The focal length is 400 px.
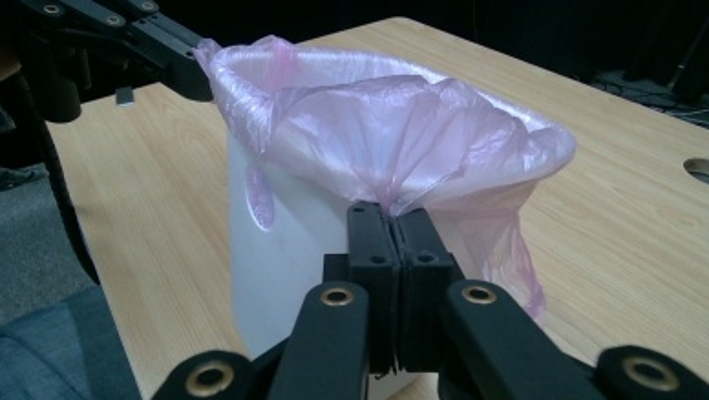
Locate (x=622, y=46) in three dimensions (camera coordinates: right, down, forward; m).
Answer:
(1.352, -0.775, 2.017)

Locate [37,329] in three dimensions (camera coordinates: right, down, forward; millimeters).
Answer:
(-289, 118, 354)

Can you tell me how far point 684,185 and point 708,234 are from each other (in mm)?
68

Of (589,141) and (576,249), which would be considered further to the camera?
(589,141)

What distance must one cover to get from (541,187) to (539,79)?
245 mm

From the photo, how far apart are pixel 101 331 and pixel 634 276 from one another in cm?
45.1

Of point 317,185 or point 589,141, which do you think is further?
point 589,141

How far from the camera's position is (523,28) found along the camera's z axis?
1.57m

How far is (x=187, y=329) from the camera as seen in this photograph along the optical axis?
268mm

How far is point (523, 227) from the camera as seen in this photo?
0.34 meters

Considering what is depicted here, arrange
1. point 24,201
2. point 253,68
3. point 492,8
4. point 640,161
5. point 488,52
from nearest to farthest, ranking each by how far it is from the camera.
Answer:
point 253,68, point 640,161, point 488,52, point 24,201, point 492,8

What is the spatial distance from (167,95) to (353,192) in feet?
1.61

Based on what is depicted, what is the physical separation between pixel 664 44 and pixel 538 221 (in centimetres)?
215.5

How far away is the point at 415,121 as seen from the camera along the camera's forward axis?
13.9 cm

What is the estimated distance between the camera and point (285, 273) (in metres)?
0.17

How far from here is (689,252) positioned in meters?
0.32

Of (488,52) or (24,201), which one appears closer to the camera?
(488,52)

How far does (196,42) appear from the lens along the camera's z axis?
0.19m

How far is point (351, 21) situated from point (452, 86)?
4.493 feet

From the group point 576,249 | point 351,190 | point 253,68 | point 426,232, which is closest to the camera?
point 426,232

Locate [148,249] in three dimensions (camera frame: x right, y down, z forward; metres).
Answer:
(-0.169, 0.041, 0.323)

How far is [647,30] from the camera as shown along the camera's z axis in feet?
6.26

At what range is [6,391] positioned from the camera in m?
0.31
